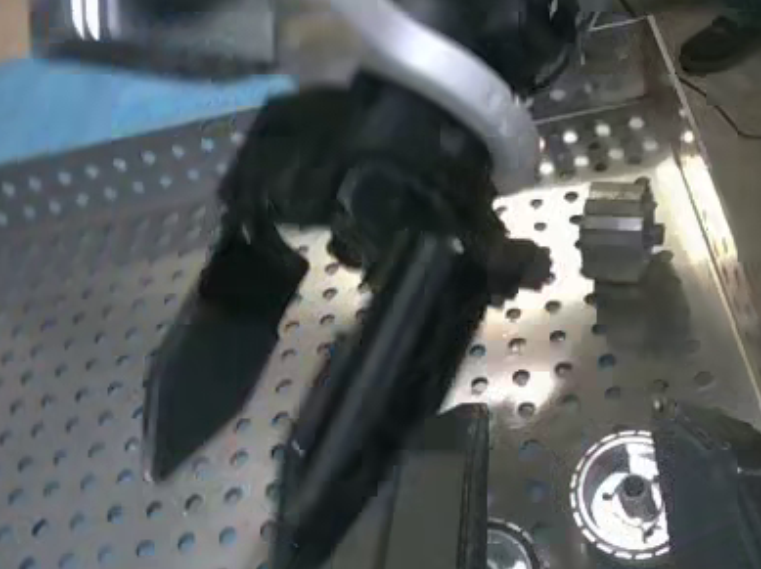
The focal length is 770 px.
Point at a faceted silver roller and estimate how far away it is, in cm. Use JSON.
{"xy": [615, 487], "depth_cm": 23.3}
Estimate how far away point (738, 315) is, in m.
0.269
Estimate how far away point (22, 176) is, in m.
0.382
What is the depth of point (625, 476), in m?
0.235
